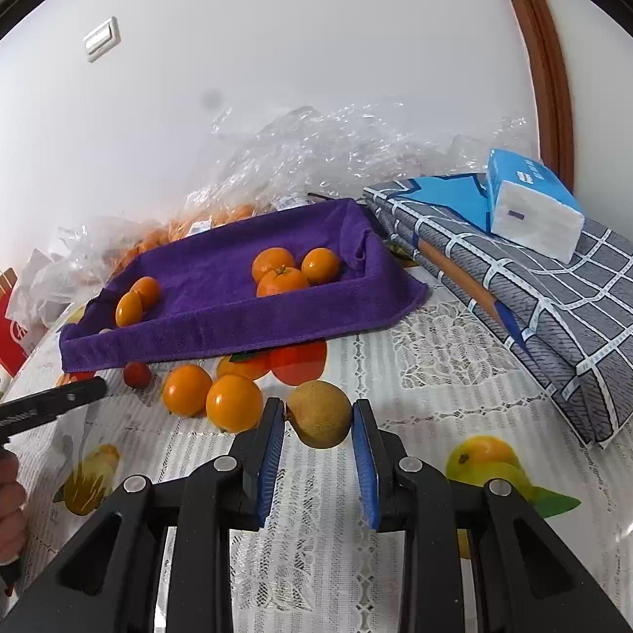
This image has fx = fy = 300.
narrower than 6 cm, the brownish-green fruit?
Yep.
Between the tabletop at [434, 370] and the brownish-green fruit, which is at greater depth?
The tabletop.
